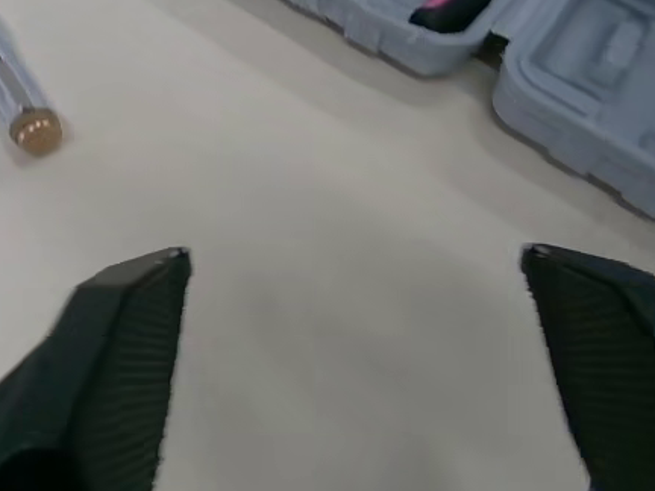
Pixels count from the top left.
Which of pixel x=303, y=426 or pixel x=405, y=152 is the shorter distance from the camera?
Answer: Pixel x=303, y=426.
What is the depth value of pixel x=52, y=215? I need it in centimeters.
Answer: 15.7 cm.
Tell me if pixel x=581, y=64 is nearer to the camera than 8 cm. True or false?
Answer: False.
Please report the distance between the lens and pixel x=398, y=303. I need it in centimeters.
Answer: 16.0 cm.
Does pixel x=41, y=21 lie beyond 30 cm of the camera? True or false?
Answer: False.
Depth estimate for pixel x=44, y=173, please. I need it in centimeters.
Answer: 16.2 cm.
What's the 3D distance pixel x=398, y=303 to pixel x=44, y=173? I need it in centimeters.
Answer: 10.4 cm.
